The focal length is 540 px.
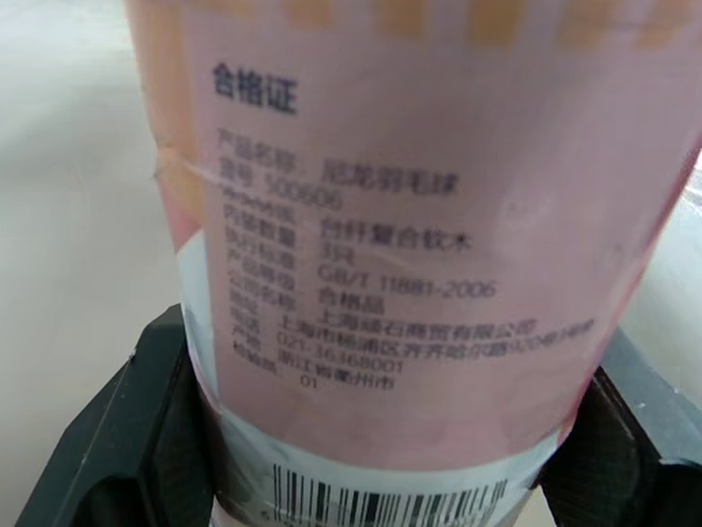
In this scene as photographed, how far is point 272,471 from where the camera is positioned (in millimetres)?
61

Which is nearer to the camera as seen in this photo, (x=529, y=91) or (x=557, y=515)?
(x=529, y=91)

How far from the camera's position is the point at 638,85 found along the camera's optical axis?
44 mm

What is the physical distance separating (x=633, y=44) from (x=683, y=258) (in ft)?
0.602

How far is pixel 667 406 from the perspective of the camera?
0.063 meters

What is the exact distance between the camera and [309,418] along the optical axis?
56mm

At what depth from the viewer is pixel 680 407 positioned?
6.3 centimetres

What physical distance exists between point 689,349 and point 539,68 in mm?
150

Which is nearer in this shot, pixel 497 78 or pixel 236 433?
pixel 497 78

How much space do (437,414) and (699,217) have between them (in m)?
0.218

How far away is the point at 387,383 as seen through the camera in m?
0.053

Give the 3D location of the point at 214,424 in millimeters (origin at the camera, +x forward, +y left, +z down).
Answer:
(65, 17, 20)

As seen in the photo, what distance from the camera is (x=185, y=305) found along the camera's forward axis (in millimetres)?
62

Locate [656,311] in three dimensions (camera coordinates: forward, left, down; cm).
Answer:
(17.0, -9.6, 1.5)

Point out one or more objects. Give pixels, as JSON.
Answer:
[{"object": "tube", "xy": [400, 203]}]

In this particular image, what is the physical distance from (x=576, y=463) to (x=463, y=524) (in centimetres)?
1.7

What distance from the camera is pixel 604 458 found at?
64 mm
